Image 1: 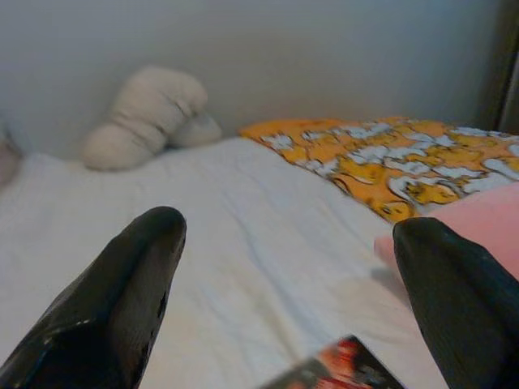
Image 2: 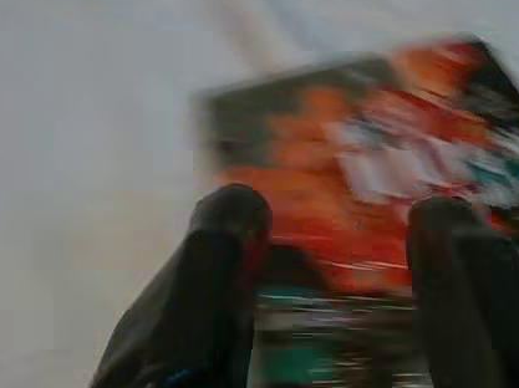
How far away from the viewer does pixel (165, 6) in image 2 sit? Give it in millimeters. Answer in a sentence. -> The distance from the camera to pixel (165, 6) in image 2 is 310 mm.
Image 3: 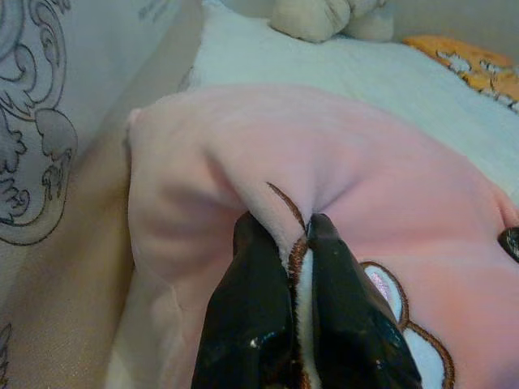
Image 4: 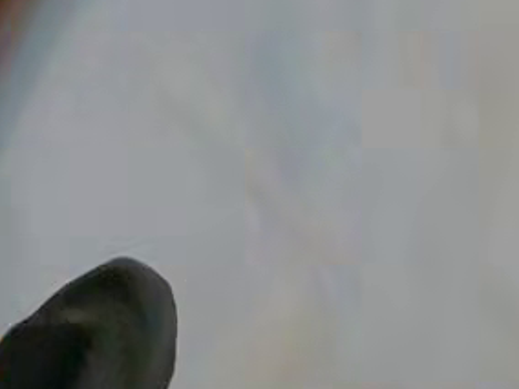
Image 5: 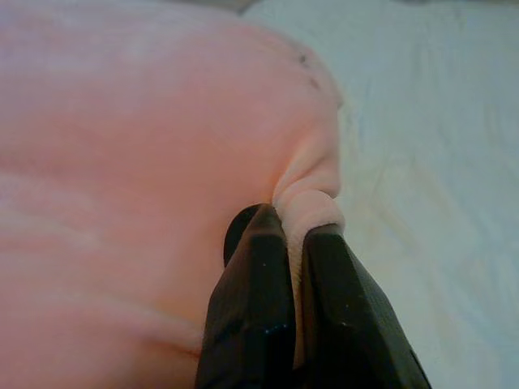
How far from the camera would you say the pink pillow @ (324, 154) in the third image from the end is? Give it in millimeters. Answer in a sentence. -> The range from the camera to the pink pillow @ (324, 154) in the third image from the end is 121 mm.
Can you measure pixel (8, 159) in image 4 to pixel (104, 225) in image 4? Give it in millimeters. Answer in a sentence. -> The segment joining pixel (8, 159) in image 4 and pixel (104, 225) in image 4 has a length of 35 mm.
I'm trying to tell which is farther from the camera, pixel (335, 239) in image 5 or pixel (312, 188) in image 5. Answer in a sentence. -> Between pixel (335, 239) in image 5 and pixel (312, 188) in image 5, the greater distance from the camera belongs to pixel (312, 188) in image 5.
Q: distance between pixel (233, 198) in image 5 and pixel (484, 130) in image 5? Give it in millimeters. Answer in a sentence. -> Measured point to point, pixel (233, 198) in image 5 and pixel (484, 130) in image 5 are 377 mm apart.
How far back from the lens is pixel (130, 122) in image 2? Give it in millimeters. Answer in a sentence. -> The distance between the camera and pixel (130, 122) in image 2 comes out to 241 mm.
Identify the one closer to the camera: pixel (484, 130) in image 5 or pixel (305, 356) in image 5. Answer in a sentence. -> Of pixel (484, 130) in image 5 and pixel (305, 356) in image 5, the lower depth value goes to pixel (305, 356) in image 5.
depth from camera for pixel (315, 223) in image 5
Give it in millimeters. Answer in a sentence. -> The distance between the camera and pixel (315, 223) in image 5 comes out to 78 mm.
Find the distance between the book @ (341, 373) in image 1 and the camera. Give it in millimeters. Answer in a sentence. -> The book @ (341, 373) in image 1 appears at a camera distance of 304 mm.
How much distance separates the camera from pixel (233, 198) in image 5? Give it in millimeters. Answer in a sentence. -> The estimated depth of pixel (233, 198) in image 5 from the camera is 109 mm.
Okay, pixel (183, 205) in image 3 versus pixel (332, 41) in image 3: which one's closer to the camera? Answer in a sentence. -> In the comparison between pixel (183, 205) in image 3 and pixel (332, 41) in image 3, the closer to the camera is pixel (183, 205) in image 3.
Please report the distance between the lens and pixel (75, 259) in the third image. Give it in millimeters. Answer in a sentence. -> As far as I can tell, pixel (75, 259) in the third image is 203 mm from the camera.
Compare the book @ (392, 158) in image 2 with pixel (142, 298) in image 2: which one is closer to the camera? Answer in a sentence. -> In the comparison between the book @ (392, 158) in image 2 and pixel (142, 298) in image 2, the closer to the camera is pixel (142, 298) in image 2.
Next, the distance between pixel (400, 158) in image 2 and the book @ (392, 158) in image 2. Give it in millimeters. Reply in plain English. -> Straight-line distance, pixel (400, 158) in image 2 to the book @ (392, 158) in image 2: 3 mm.
